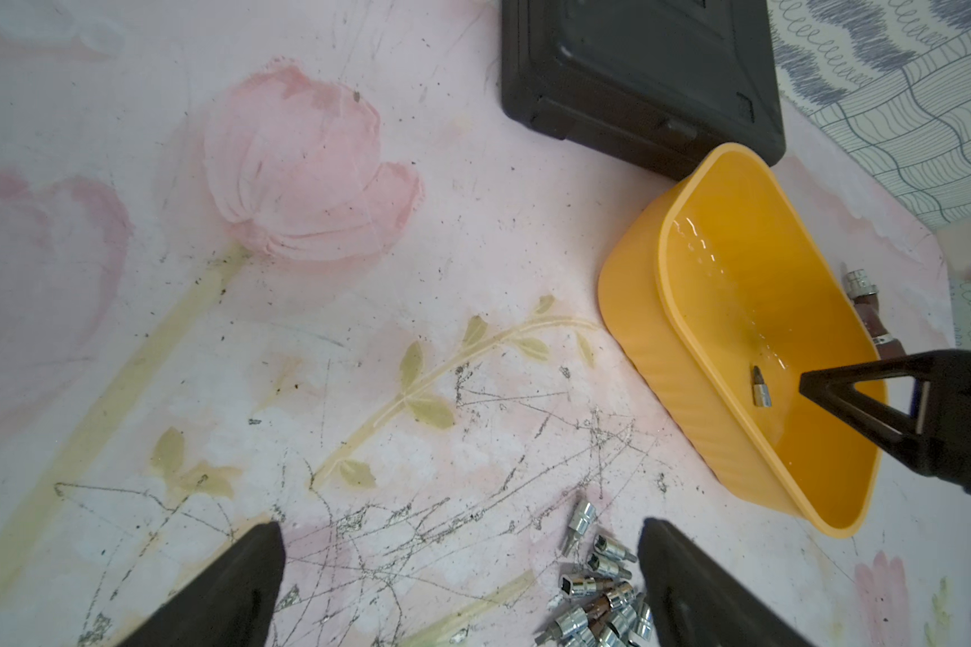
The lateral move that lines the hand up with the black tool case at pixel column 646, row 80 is 12 cm to the right.
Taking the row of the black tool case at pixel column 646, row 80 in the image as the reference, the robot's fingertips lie below it.
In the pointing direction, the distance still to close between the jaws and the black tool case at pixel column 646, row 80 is 21 cm.
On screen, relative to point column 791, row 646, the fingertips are higher.
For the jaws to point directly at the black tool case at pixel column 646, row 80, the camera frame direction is up.
